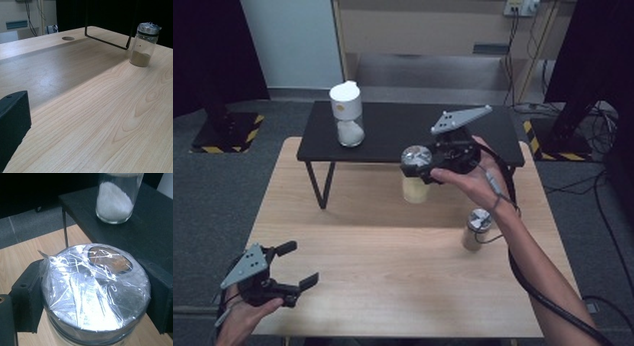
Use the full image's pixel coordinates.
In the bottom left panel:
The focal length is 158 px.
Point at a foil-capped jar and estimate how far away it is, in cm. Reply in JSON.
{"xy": [94, 292], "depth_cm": 7.6}
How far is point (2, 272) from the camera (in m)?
0.536
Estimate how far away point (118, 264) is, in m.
0.089
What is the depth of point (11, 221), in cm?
169.9
